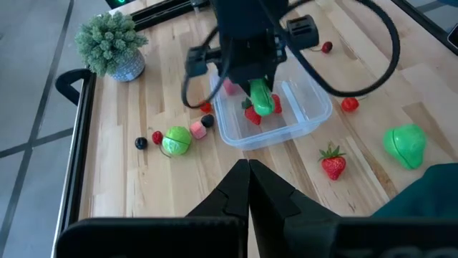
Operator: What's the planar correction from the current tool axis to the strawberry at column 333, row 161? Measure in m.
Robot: Right 0.134 meters / down 0.097 meters
